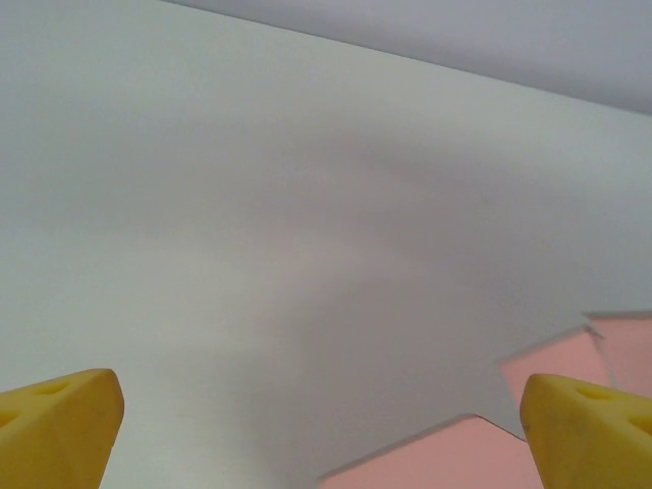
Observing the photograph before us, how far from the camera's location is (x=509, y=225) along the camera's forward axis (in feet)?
1.32

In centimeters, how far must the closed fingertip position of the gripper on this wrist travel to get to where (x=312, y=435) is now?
21.4

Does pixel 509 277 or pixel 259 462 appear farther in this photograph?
pixel 509 277

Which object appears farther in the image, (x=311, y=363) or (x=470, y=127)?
(x=470, y=127)

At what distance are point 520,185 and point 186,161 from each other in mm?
341

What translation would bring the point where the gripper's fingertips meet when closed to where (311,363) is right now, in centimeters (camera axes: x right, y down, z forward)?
(-1.0, 5.5, 20.8)

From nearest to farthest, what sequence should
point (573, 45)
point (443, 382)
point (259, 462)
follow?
point (259, 462)
point (443, 382)
point (573, 45)

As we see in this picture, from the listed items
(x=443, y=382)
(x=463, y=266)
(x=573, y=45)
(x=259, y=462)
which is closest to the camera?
(x=259, y=462)

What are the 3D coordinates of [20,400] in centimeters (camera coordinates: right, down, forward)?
(-5.7, 2.9, 7.4)

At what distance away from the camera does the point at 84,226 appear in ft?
0.98

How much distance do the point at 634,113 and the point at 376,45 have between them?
0.37 metres

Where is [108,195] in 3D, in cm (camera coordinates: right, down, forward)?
(-16.8, -3.9, 31.3)

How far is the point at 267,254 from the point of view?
0.33 m

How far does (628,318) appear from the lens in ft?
1.30

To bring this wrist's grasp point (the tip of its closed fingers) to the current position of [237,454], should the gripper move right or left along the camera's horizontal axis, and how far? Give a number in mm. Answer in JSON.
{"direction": "left", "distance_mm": 58}

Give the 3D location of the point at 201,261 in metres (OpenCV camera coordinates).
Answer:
(-0.094, 0.013, 0.311)

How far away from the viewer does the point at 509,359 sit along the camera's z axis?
0.34m

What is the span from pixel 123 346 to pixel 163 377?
0.04 meters

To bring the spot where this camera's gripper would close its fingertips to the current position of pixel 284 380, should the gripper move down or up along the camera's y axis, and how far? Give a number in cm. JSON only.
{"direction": "down", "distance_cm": 6.5}

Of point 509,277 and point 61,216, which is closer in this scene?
point 61,216

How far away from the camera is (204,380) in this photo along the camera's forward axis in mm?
278

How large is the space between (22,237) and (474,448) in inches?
14.56

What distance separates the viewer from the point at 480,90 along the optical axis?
1.555 ft

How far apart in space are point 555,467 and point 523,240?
356 millimetres

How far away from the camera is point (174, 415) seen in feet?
0.87

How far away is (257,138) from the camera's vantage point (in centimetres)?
36.9

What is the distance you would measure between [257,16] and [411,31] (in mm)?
167
